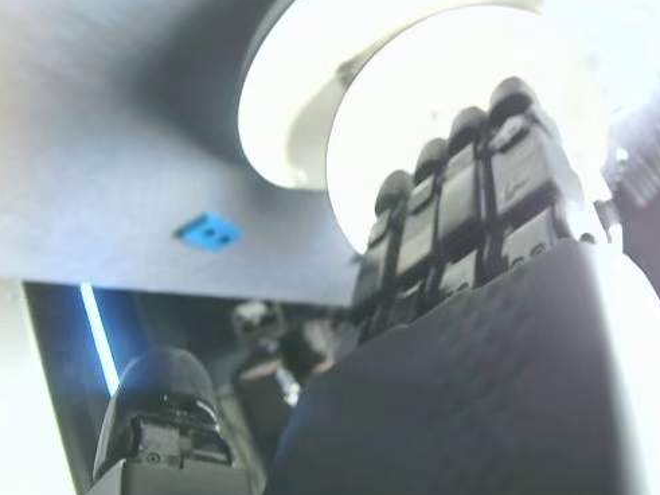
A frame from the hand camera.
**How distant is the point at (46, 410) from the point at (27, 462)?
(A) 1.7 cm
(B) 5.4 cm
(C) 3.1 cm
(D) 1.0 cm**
(B)

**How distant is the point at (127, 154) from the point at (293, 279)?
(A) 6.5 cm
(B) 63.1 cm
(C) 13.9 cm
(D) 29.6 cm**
(D)

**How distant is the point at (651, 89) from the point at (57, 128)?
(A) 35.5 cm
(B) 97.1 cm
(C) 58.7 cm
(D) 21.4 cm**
(C)

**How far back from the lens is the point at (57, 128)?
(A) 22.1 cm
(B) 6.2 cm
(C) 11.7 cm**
(A)

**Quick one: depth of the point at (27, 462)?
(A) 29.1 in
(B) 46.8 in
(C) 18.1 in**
(C)

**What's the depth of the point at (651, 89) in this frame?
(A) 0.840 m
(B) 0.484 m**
(B)

